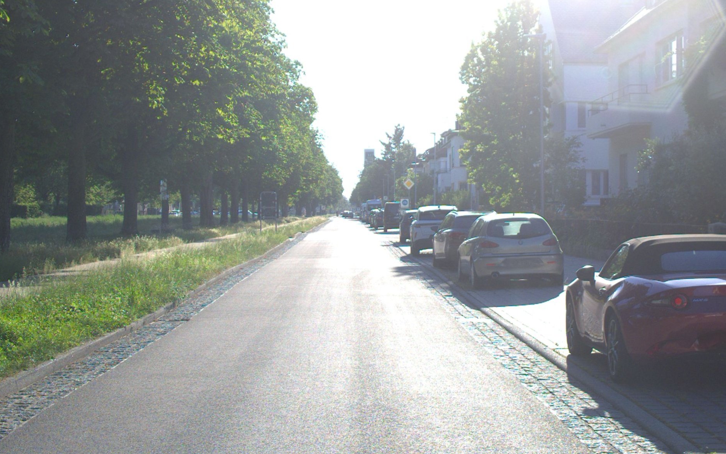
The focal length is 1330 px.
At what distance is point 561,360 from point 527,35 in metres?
43.9

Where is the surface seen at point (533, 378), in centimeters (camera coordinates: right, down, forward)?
(155, 137, 1208)

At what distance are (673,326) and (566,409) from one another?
120cm

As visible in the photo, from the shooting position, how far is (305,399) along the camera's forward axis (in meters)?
10.4

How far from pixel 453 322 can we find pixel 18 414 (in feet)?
28.5

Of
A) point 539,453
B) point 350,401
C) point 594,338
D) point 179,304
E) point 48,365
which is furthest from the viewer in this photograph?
point 179,304

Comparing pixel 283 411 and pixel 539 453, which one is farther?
pixel 283 411

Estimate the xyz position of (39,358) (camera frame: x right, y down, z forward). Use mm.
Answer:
(-3110, 1258, 12763)

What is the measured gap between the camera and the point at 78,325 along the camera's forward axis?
16.0m

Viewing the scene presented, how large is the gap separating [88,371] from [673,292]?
18.9 feet

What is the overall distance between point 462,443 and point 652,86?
117 feet

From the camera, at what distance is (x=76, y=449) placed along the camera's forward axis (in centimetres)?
860

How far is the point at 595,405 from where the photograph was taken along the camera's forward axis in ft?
34.5

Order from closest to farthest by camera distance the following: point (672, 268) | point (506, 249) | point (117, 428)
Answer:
point (117, 428) < point (672, 268) < point (506, 249)

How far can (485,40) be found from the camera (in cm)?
5658

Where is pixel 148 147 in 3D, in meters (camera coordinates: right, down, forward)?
(-8.51, -3.12, 52.54)

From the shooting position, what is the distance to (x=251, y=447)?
27.8 feet

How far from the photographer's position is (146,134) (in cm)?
5243

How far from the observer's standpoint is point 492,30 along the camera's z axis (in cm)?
5738

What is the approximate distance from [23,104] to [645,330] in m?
19.7

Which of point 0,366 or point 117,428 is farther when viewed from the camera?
point 0,366

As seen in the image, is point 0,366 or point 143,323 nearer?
point 0,366

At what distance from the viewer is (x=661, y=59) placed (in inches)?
1593
